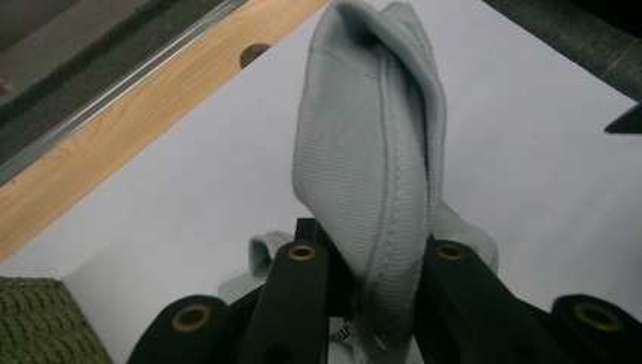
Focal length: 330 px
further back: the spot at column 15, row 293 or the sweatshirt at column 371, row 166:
The spot at column 15, row 293.
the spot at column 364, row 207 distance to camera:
0.078 m.
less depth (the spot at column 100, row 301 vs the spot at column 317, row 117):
The spot at column 317, row 117.
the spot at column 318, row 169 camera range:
0.081 m.
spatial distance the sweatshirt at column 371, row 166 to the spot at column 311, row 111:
0.020 m.
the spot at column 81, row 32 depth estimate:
1.220 m.
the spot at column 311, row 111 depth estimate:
0.082 m.
